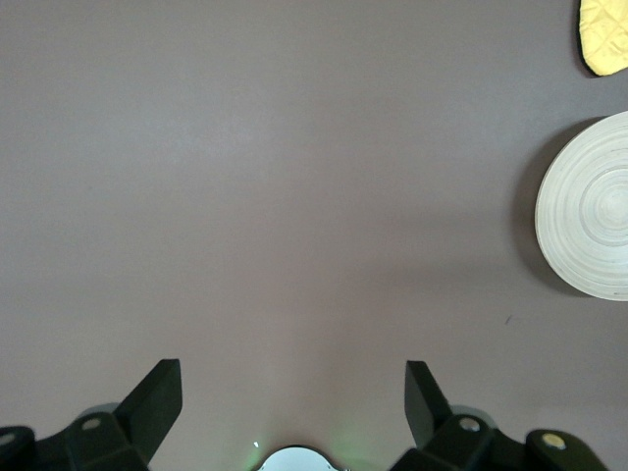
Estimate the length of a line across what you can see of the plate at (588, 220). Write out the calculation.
Real size ≈ 25.4 cm
Edge pixels: (581, 132), (581, 290)
Apparent size = 290 - 132 = 158 px
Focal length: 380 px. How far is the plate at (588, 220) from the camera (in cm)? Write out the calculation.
Depth = focal length * real size / apparent size = 380 * 25.4 / 158 = 61.1 cm
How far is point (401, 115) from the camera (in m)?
0.605
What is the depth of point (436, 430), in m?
0.114
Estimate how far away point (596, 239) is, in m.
0.612
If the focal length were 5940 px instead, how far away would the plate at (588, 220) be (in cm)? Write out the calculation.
Depth = focal length * real size / apparent size = 5940 * 25.4 / 158 = 954.9 cm
